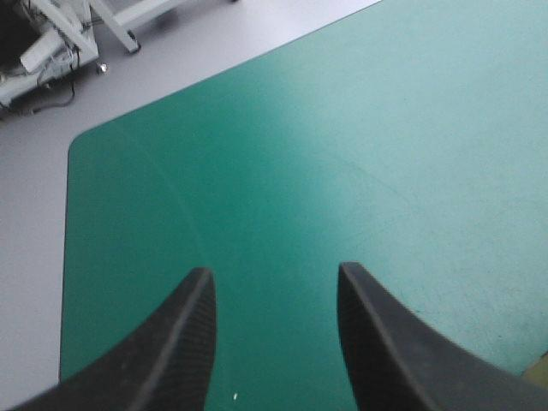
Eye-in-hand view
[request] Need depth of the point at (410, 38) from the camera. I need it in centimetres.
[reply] Roughly 55.8 cm.
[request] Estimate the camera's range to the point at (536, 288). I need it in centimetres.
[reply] Roughly 37.2 cm.
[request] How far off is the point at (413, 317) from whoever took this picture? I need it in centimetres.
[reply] Roughly 8.5 cm.
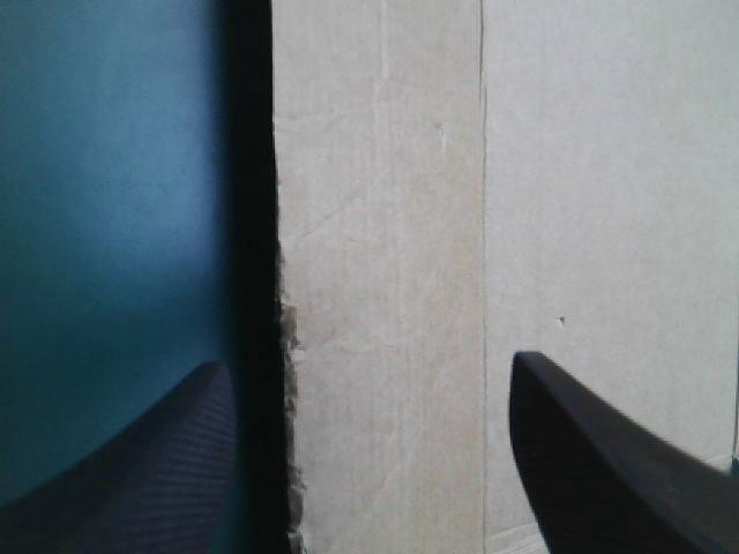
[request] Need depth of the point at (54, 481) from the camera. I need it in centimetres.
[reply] Roughly 7.6 cm.
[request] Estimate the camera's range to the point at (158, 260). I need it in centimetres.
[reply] Roughly 15.9 cm.
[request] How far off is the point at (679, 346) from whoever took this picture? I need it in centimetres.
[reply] Roughly 27.3 cm.
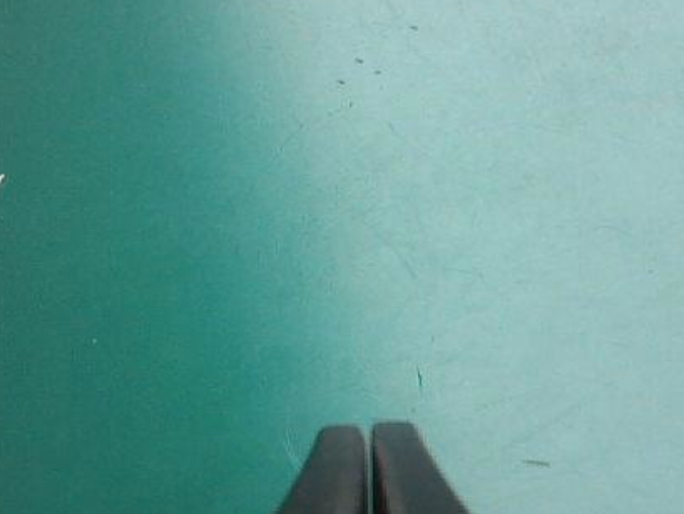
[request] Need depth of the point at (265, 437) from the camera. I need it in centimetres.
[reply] Roughly 30.1 cm.
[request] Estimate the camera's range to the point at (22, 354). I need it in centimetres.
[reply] Roughly 32.6 cm.
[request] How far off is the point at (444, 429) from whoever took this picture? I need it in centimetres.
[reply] Roughly 29.5 cm.
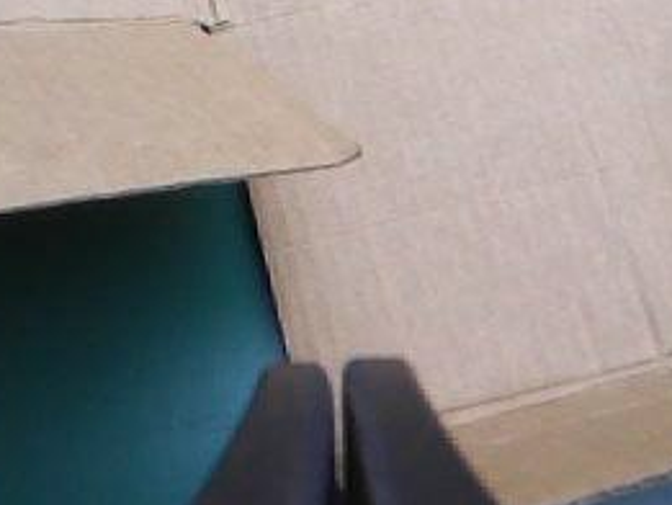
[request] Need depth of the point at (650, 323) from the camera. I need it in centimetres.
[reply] Roughly 27.8 cm.
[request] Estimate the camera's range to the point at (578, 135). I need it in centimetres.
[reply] Roughly 29.0 cm.
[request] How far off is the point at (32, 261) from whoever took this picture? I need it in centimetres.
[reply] Roughly 28.1 cm.
